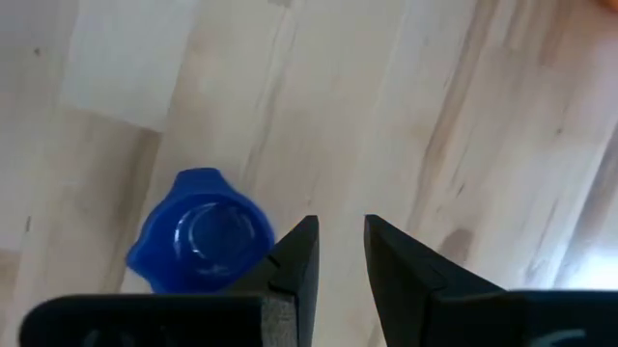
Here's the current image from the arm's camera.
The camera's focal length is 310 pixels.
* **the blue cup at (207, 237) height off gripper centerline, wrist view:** 0.7 inches down
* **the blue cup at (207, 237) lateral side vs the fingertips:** Left
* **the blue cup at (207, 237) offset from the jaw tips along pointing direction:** 0.9 inches
